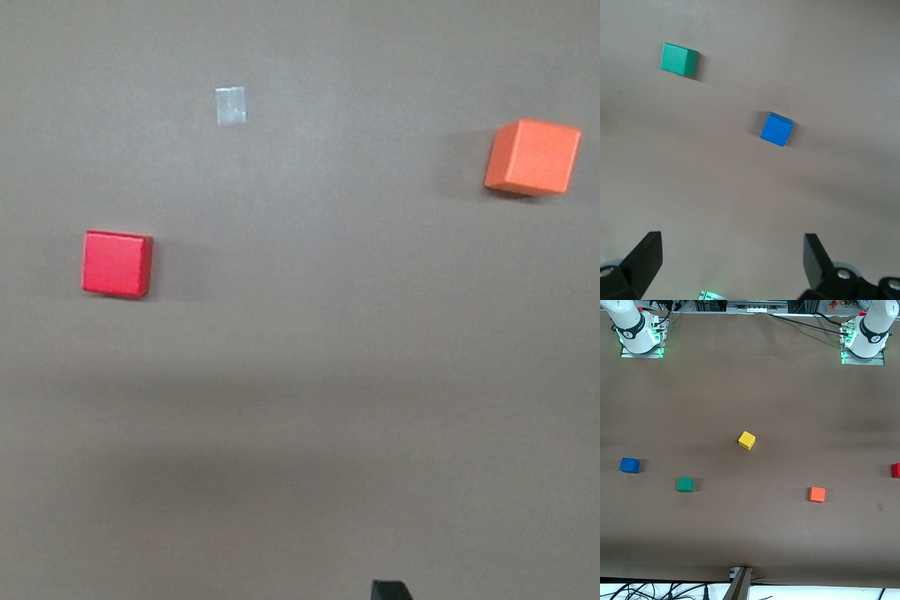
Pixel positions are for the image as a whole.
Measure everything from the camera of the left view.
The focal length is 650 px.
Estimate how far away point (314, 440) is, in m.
0.593
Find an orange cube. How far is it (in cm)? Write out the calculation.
Pixel: (533, 157)
Opposite edges: (489, 150), (573, 167)
Span in pixels = √((573 − 489)² + (167 − 150)²) = 86 px
Real span ≈ 6.4 cm
Distance = focal length × real span ÷ span in pixels = 650 × 6.4 ÷ 86 = 48.4 cm
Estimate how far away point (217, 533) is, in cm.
61.2
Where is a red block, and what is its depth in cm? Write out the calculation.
Pixel: (119, 264)
Opposite edges: (83, 262), (150, 268)
Span in pixels = √((150 − 83)² + (268 − 262)²) = 67 px
Real span ≈ 5.5 cm
Distance = focal length × real span ÷ span in pixels = 650 × 5.5 ÷ 67 = 53.4 cm
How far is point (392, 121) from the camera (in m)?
0.538
